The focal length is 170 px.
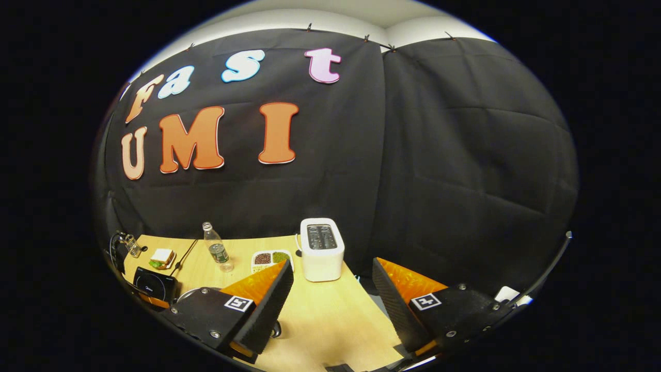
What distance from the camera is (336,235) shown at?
1.555ft

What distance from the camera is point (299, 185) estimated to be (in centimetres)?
68.8

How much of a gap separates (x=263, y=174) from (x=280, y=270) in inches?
22.26

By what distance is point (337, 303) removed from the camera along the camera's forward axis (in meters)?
0.348

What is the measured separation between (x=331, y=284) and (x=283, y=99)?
772mm

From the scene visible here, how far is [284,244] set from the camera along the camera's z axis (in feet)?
2.015

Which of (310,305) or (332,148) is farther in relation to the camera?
(332,148)

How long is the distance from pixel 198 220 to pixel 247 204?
269 mm

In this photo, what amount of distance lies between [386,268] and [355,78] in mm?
881

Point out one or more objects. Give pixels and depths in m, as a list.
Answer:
- black cloth wall [439,155]: 0.565 m

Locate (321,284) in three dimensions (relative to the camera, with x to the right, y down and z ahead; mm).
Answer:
(-31, 323, 422)

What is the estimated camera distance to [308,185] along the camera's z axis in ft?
2.311

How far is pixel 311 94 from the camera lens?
58.9 cm

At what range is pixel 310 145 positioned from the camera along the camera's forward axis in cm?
65.7

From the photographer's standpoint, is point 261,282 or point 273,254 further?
point 273,254

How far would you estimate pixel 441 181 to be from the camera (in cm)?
56.5

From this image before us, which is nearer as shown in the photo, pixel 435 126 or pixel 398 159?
pixel 435 126

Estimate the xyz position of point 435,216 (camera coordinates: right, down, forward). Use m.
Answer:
(0.441, 0.129, 0.596)
